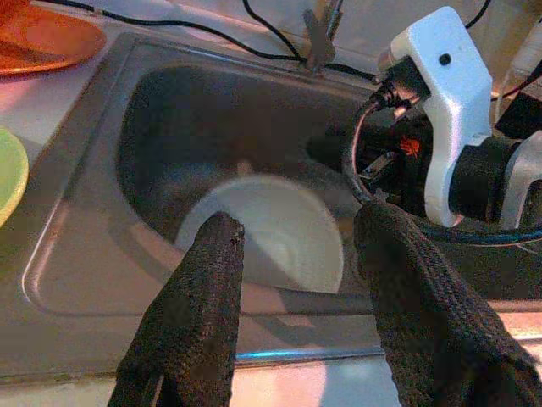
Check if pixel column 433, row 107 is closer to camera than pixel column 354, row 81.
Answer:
yes
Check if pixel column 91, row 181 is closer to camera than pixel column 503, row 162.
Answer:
no
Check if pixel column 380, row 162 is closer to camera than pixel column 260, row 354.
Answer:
no
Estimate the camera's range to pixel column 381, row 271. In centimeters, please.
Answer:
8.3
